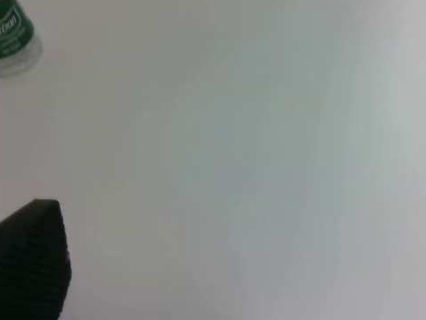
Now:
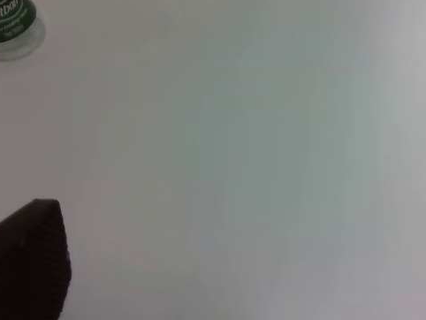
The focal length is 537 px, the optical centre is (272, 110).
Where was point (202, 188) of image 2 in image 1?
[193, 203]
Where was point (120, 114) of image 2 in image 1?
[114, 130]
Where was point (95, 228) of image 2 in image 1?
[87, 242]
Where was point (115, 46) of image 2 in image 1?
[110, 64]
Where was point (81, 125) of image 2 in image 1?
[76, 140]
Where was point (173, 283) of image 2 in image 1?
[163, 297]
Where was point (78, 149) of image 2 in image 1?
[71, 165]
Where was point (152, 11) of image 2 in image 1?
[147, 30]
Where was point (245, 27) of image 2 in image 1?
[238, 47]
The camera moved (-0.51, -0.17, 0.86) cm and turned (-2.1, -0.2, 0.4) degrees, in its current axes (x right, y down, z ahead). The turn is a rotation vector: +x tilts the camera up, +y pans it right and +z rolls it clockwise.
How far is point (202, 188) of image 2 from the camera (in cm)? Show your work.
Match in image 1: (193, 203)
Lens distortion: small
Corrected for the turn = (193, 203) rotated by (2.1, 0.2, -0.4) degrees = (196, 183)
Shift in x = 196 - 202 = -6 px, too small to triangulate
Depth ≈ 35.5 cm
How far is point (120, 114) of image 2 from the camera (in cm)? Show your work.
Match in image 1: (114, 130)
Lens distortion: small
Corrected for the turn = (114, 130) rotated by (2.1, 0.2, -0.4) degrees = (116, 111)
Shift in x = 116 - 120 = -4 px, too small to triangulate
Depth ≈ 39.1 cm
